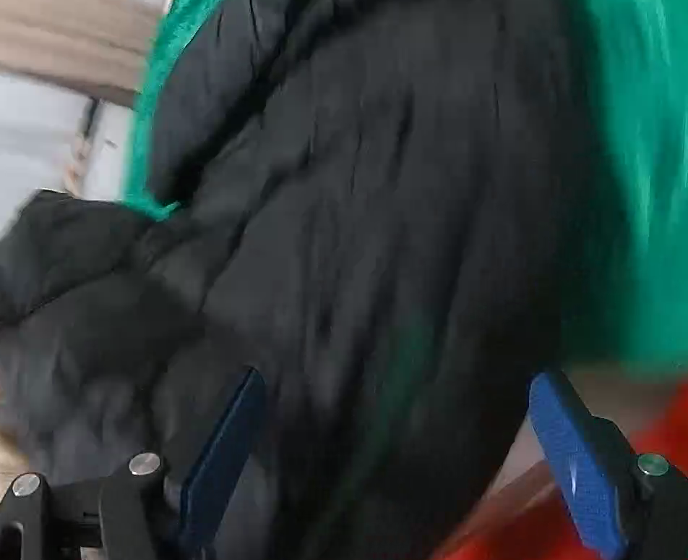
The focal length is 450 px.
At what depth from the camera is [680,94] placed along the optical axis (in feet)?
0.391

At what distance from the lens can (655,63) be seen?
0.126 m

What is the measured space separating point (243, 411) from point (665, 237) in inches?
5.79

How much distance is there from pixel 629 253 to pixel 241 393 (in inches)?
5.45

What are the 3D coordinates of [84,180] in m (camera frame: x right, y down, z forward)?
(-1.513, -0.537, 2.188)

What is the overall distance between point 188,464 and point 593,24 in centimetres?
21.1

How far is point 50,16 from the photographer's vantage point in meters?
1.805

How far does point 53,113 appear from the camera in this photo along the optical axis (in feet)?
7.284

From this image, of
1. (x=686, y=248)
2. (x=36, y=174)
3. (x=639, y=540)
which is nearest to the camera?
(x=639, y=540)

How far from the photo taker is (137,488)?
2.65 inches

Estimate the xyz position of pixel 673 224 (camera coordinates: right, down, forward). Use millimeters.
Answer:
(116, -18, 124)

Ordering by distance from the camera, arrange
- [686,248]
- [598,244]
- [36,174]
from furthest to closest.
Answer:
[36,174] → [598,244] → [686,248]

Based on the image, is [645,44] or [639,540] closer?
[639,540]

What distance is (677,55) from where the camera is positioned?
0.118 m

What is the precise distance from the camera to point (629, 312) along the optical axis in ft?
0.451

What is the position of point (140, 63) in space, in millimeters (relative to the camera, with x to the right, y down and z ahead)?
(-1246, -1243, 2201)

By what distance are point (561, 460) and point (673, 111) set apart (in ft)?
0.437

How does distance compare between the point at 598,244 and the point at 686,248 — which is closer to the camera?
the point at 686,248

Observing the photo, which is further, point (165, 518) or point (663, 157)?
point (663, 157)

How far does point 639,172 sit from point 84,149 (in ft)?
8.947

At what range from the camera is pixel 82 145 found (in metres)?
2.185

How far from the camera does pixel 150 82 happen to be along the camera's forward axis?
1013mm

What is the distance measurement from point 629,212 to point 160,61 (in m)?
1.152
